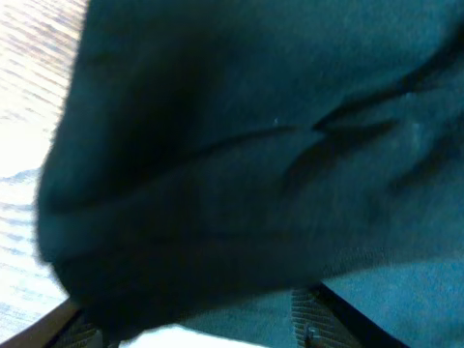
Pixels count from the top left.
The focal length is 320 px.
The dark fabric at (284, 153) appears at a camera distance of 110mm.
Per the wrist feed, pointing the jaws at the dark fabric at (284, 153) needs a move up.
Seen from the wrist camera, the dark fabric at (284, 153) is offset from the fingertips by 26mm to the right.
